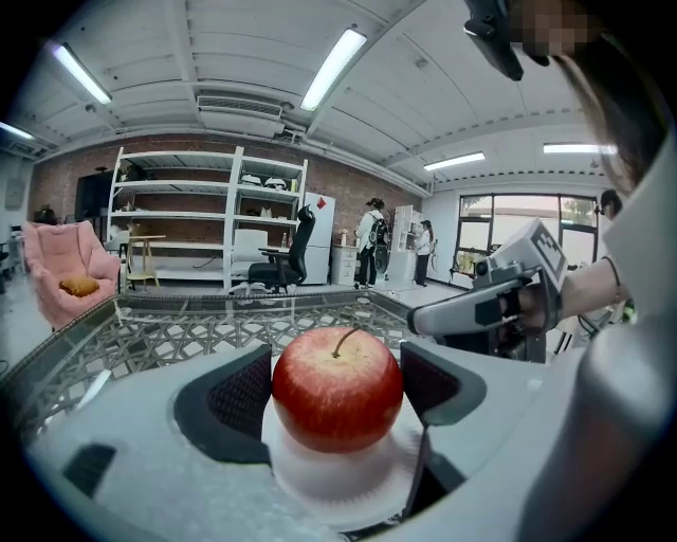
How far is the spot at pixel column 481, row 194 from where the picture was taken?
It's about 326.5 centimeters away.
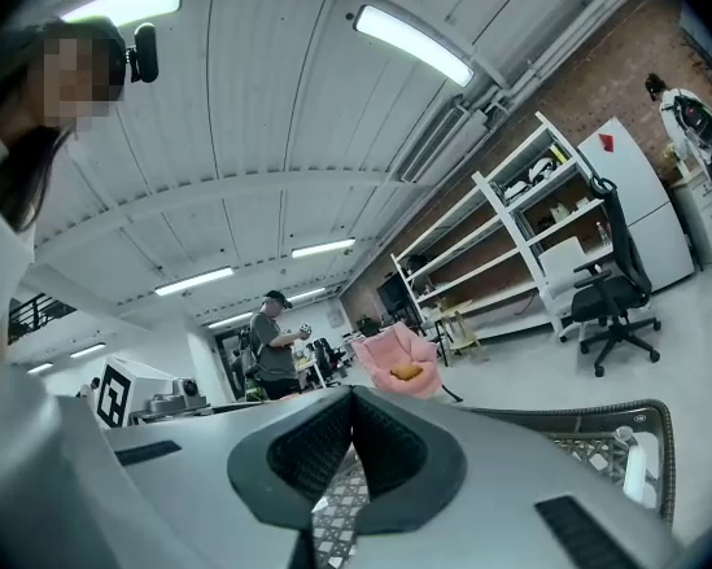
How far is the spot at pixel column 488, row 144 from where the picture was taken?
It's about 218.8 centimeters away.
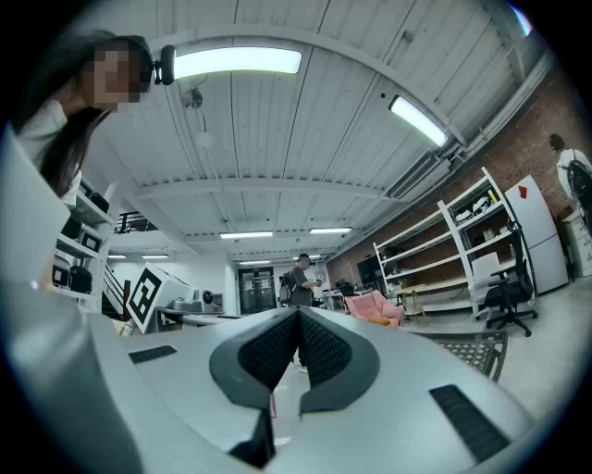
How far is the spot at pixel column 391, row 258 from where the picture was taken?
It's about 306.3 centimeters away.
